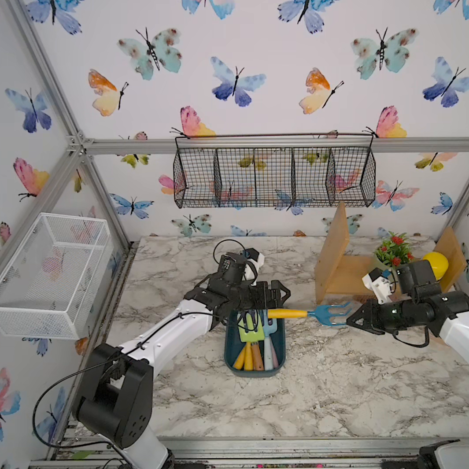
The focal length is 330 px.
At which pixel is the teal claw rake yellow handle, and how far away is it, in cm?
(248, 349), 91.9 cm
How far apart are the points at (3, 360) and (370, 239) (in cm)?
111.5
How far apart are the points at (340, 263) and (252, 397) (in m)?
0.427
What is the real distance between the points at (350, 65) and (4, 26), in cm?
77.6
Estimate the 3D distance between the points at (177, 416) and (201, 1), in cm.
97.1
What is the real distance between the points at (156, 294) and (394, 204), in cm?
86.7
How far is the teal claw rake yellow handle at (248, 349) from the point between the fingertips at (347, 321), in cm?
28.9
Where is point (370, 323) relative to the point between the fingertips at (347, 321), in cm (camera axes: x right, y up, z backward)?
2.1, 1.1, 10.9
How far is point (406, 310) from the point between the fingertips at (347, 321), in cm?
16.6
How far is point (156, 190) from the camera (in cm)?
109.6
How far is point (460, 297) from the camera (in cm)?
57.8
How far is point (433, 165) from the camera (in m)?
1.032
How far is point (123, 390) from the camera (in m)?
0.449
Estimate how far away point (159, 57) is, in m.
0.805
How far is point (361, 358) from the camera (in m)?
0.943
